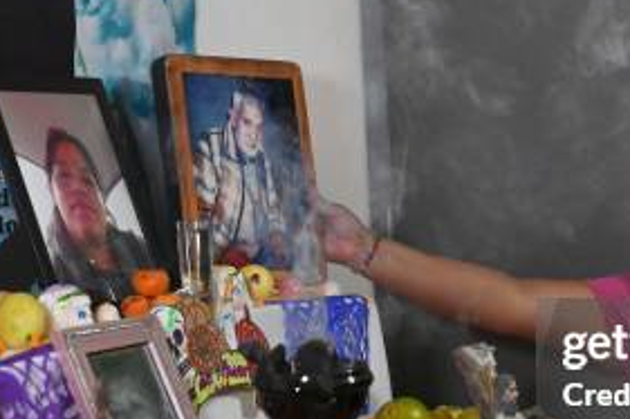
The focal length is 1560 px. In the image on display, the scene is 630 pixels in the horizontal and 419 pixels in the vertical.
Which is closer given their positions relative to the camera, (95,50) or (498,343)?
(95,50)

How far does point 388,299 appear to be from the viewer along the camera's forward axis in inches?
111

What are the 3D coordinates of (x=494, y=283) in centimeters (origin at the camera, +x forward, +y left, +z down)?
(272, -31, 13)

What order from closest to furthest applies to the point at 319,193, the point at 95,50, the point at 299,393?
the point at 299,393, the point at 95,50, the point at 319,193

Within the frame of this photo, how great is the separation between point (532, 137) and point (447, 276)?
287 millimetres

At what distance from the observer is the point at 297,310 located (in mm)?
2066

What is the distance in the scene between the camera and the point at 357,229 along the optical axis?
2.54m

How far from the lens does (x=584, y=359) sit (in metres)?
2.72

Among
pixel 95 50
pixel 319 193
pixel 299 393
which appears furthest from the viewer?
pixel 319 193

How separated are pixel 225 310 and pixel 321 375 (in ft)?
0.99

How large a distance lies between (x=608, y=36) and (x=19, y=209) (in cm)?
128

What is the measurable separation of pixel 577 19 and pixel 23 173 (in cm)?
125

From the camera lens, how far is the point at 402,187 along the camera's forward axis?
2.84 m

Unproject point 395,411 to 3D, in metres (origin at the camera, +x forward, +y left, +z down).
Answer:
(2.10, -0.11, 0.27)

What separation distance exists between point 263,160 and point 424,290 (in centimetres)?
60

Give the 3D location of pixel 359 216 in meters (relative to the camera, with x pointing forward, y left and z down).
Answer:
(2.83, -0.08, 0.01)

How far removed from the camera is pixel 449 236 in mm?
2810

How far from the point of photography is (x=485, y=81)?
2.76 metres

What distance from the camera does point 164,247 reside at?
6.87 ft

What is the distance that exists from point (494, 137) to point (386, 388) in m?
0.69

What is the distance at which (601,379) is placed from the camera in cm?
273

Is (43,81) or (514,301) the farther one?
(514,301)

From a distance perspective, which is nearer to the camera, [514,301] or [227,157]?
[227,157]
